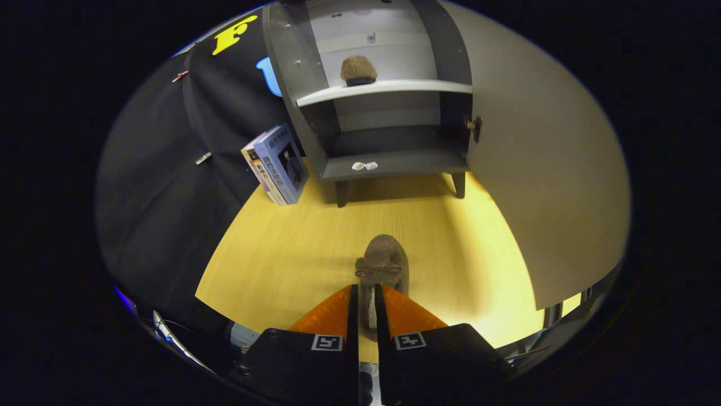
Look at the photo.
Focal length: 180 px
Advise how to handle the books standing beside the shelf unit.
Grip them firmly together so none slips
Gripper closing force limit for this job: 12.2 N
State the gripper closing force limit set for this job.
12.2 N
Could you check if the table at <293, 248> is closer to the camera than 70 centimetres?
yes
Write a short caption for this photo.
Gripper facing a small grey shelf unit
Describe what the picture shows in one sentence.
A fisheye view shows a gripper with orange and black fingers at a brown shoe-like object on a light wood surface, with a small dark grey shelf unit and some books behind it.
